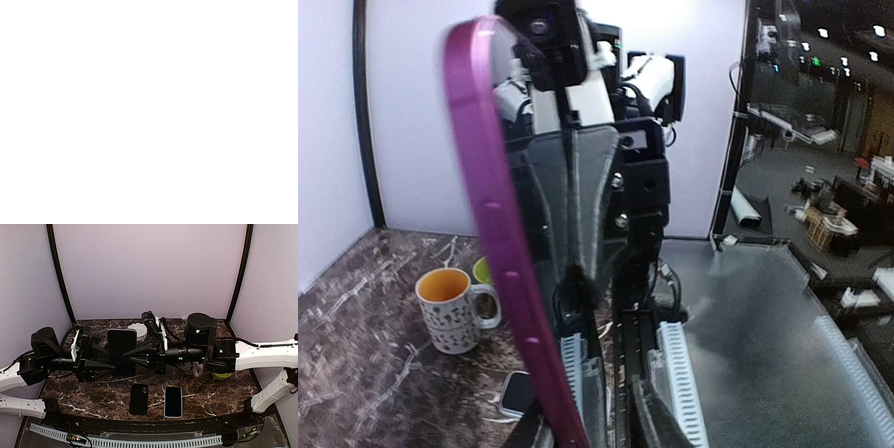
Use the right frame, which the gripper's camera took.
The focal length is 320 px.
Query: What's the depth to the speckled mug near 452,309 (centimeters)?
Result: 41.9 cm.
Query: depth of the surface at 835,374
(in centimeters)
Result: Maybe 42.0 cm.
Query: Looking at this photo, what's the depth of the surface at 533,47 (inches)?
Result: Roughly 4.9 in from the viewpoint.
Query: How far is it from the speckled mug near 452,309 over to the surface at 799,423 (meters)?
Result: Looks like 0.554 m.
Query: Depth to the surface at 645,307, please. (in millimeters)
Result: Somewhere near 597 mm.
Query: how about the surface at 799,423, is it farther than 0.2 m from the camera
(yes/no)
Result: yes
